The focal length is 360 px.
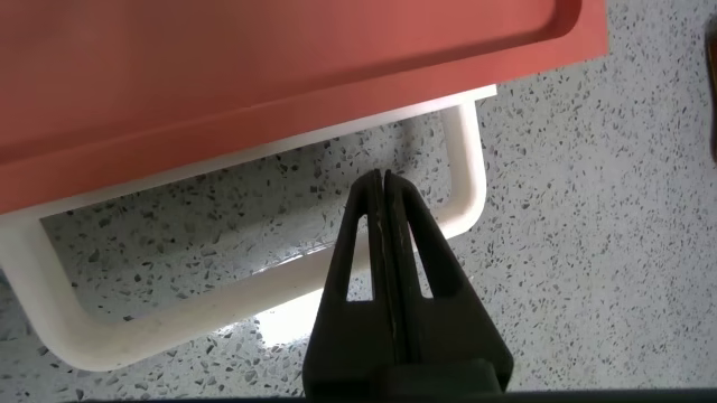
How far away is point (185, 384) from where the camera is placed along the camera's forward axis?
153mm

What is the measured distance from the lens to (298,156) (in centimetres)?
15.6

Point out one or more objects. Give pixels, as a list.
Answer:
- red box (280,67)

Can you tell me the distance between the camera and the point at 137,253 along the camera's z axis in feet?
0.456

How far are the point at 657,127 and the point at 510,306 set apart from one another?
0.158m

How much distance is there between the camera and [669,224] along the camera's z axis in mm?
259

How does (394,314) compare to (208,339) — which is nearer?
(394,314)

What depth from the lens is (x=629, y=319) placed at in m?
0.258

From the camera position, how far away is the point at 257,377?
16.4 centimetres

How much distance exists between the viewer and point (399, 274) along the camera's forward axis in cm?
8.3

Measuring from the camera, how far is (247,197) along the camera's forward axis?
15.1cm

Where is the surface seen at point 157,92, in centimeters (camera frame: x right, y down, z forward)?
(-4.2, -2.3, 7.7)

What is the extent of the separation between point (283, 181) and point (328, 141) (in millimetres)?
26

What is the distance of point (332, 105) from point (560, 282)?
212 mm

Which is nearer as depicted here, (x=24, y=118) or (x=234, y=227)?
(x=24, y=118)

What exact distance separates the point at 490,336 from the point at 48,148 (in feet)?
0.316

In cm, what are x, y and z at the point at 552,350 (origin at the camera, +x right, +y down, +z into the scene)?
(13.1, 9.8, 23.4)

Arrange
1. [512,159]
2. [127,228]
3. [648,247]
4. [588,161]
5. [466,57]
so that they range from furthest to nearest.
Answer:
[648,247] > [588,161] > [512,159] > [127,228] > [466,57]
